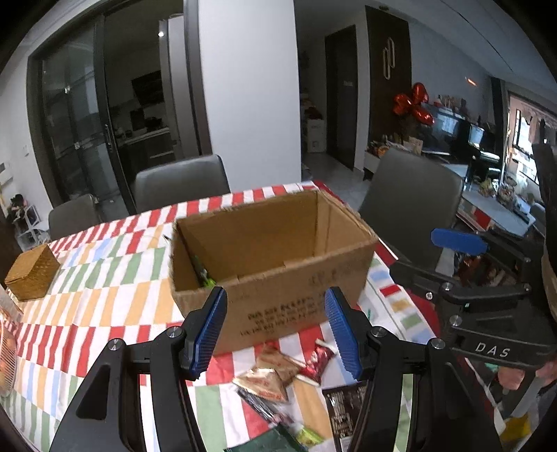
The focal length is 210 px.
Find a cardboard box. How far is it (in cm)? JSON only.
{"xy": [275, 253], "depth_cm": 37.9}
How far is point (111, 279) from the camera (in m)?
0.389
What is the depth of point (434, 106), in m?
1.853
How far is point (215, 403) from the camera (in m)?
0.210
